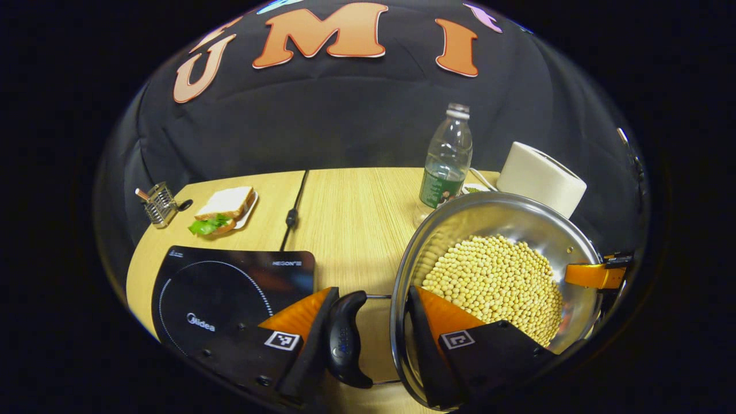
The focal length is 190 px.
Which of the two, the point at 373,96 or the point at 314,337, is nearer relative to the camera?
the point at 314,337

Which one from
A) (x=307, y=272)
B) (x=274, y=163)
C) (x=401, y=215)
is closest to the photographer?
(x=307, y=272)

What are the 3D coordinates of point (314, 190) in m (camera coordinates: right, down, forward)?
(-0.124, -0.049, 0.417)

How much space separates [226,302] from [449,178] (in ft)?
1.080

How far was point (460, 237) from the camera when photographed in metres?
0.202

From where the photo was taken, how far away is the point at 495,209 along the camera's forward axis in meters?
0.189

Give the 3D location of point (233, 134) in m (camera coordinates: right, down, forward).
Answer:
(-0.438, -0.278, 0.434)

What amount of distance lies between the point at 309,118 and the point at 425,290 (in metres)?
0.531

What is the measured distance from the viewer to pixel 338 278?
0.233 metres

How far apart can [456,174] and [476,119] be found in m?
0.439

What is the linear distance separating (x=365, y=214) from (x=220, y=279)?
0.277m

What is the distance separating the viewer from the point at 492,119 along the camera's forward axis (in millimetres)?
456

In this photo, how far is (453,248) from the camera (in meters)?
0.201

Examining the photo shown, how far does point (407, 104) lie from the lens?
43.8cm

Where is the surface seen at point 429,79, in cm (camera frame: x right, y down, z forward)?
(18.0, -42.5, 37.8)

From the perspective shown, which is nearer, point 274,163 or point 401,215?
point 401,215

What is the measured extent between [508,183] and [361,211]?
1.237 feet

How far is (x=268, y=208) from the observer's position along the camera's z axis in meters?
0.354

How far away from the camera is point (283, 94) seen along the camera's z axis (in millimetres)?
383

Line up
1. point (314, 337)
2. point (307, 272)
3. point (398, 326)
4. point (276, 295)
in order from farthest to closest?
point (307, 272), point (276, 295), point (398, 326), point (314, 337)

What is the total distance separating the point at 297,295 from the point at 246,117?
0.573 meters

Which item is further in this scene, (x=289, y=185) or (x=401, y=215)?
(x=289, y=185)

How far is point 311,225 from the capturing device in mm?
318
